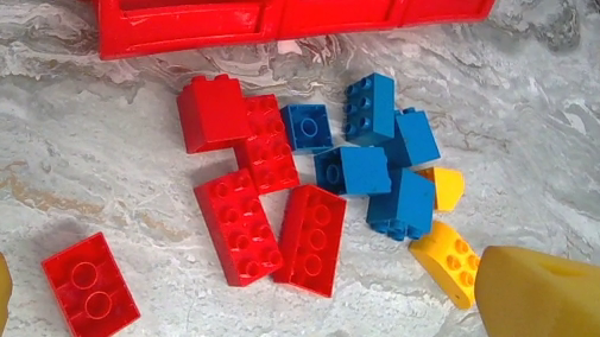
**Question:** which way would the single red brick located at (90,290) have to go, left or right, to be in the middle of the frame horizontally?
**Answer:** right

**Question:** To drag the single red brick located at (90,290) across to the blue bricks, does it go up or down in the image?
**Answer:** up

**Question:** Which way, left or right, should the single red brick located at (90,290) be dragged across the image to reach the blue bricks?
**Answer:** right

